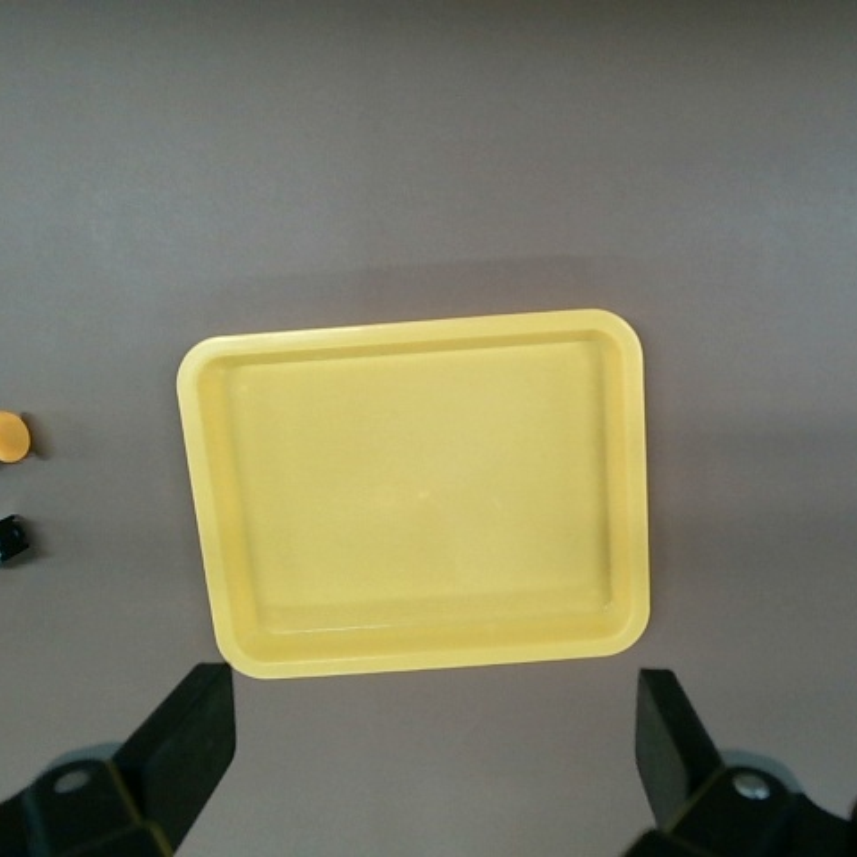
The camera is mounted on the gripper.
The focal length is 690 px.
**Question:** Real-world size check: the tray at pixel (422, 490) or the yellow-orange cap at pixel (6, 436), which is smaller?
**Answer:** yellow-orange cap

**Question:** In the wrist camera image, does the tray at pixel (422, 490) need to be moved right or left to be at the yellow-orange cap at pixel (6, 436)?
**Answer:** left

